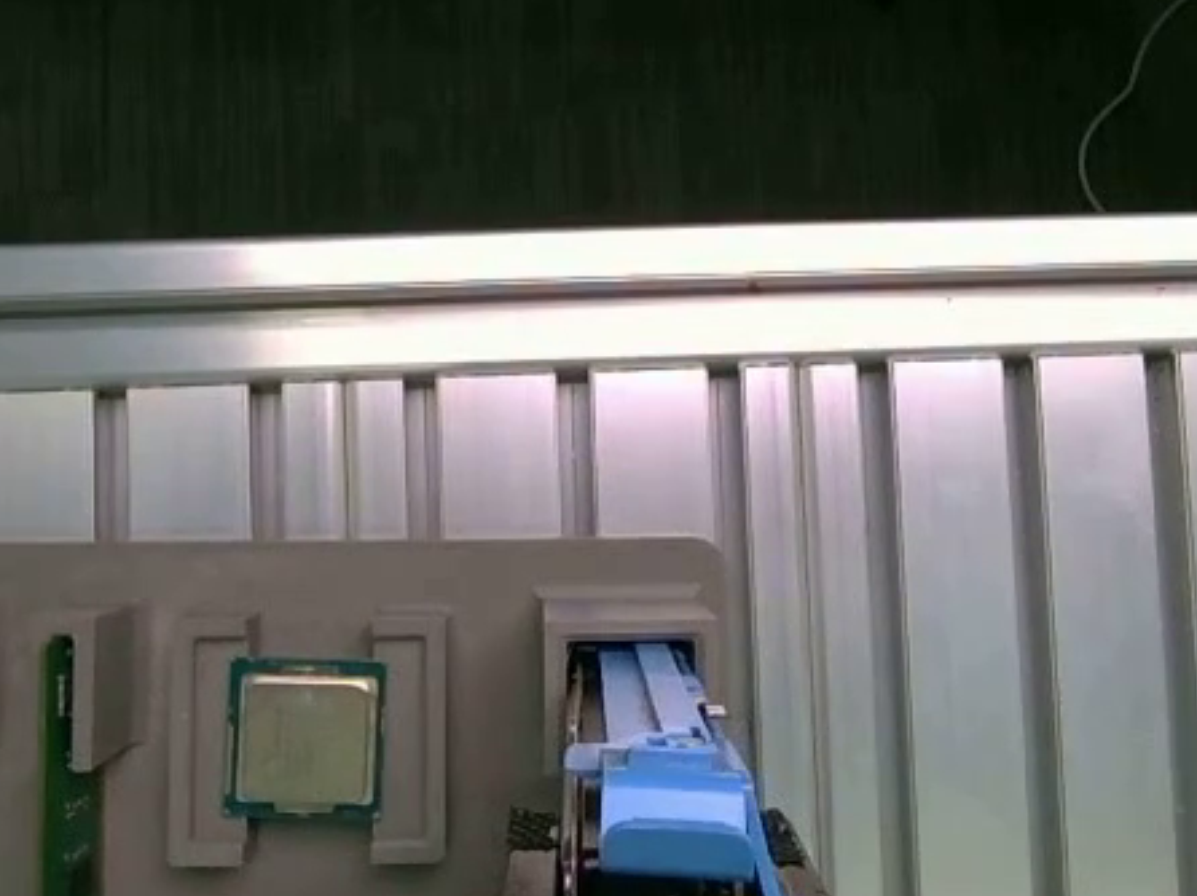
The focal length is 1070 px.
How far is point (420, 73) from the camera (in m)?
1.098
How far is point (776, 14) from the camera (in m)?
1.126
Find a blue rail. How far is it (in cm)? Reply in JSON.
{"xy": [677, 824], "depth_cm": 12.5}
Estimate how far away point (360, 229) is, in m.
1.082
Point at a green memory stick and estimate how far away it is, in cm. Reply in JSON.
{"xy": [68, 870], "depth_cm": 24.2}
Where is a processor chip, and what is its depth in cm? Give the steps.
Pixel: (304, 741)
Endpoints: (303, 815), (308, 660)
Size in the image = √((308 − 303)² + (815 − 660)²) = 155 px
True size ≈ 3.6 cm
Distance from the camera = focal length × true size / size in the image = 1070 × 3.6 / 155 = 24.9 cm
